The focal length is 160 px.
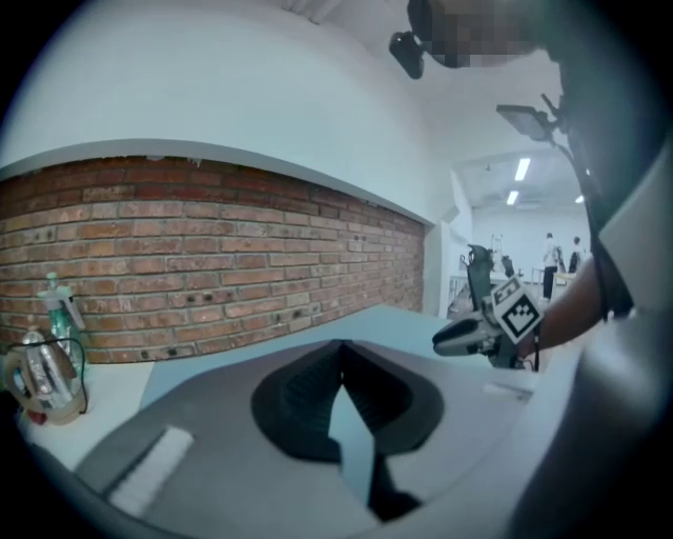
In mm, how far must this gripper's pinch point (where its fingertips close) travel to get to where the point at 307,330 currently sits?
637

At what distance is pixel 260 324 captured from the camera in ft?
1.831

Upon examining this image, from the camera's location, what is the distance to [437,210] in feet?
4.755

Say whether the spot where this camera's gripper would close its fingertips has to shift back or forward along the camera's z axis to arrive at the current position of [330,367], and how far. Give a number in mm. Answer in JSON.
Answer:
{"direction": "back", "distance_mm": 19}

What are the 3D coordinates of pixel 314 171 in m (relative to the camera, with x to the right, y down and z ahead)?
(-0.078, -0.346, 0.534)

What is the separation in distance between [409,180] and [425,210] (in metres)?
0.350

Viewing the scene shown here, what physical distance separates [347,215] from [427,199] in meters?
0.957

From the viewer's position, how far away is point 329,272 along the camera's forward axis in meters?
0.771

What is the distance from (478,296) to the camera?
3.043 ft

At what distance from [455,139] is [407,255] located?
147.0 centimetres

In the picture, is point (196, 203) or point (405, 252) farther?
point (405, 252)

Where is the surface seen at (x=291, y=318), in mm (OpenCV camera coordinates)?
(-188, 223, 645)

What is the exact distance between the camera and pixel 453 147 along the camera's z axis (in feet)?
4.141

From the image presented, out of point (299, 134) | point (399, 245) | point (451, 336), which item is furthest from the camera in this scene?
point (399, 245)

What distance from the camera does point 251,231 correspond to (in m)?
0.530

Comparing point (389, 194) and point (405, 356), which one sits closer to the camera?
point (405, 356)

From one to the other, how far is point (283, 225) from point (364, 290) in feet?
1.939

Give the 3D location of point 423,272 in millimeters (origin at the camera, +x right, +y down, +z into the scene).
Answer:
(932, 70, 1597)

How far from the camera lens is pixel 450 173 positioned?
1.326 m

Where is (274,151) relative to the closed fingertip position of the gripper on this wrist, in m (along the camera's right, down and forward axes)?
(-0.203, -0.417, 0.317)

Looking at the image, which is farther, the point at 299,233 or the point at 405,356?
the point at 299,233

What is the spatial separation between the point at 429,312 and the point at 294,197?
67.70 inches

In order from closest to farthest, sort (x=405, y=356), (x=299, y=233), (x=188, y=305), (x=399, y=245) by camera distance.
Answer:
1. (x=405, y=356)
2. (x=188, y=305)
3. (x=299, y=233)
4. (x=399, y=245)

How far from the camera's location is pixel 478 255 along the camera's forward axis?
1061 mm

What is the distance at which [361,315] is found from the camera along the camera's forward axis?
85.9cm

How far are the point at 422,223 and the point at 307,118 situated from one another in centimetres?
143.8

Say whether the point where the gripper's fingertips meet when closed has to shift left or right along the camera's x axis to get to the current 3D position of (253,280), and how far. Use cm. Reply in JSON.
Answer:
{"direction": "left", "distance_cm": 30.7}
